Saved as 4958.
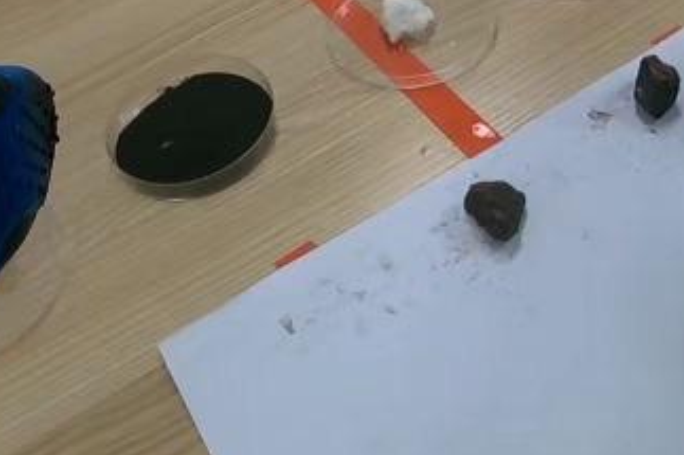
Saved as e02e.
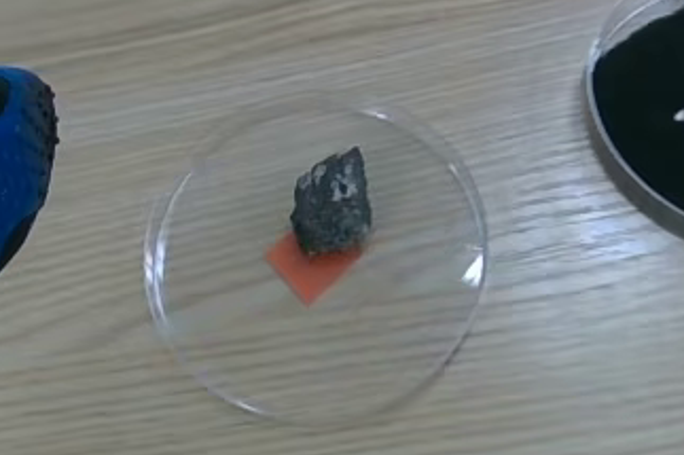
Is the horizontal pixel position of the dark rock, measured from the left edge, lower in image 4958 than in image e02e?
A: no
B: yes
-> A
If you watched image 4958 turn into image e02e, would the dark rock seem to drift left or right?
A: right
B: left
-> B
